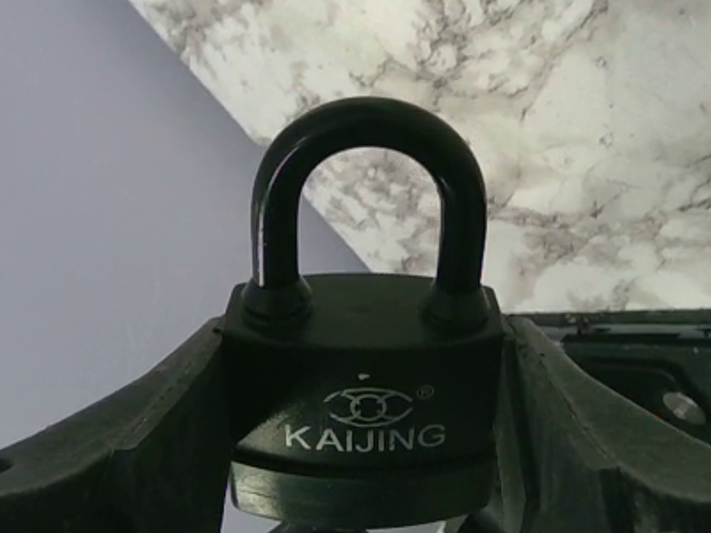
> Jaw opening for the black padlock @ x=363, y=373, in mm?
I'd estimate 54 mm.
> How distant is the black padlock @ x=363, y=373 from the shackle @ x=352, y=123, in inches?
Straight line: 1.8 in.
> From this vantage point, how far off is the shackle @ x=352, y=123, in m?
Looks like 0.118 m.
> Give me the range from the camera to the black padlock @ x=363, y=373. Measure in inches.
I'd estimate 5.1 in.
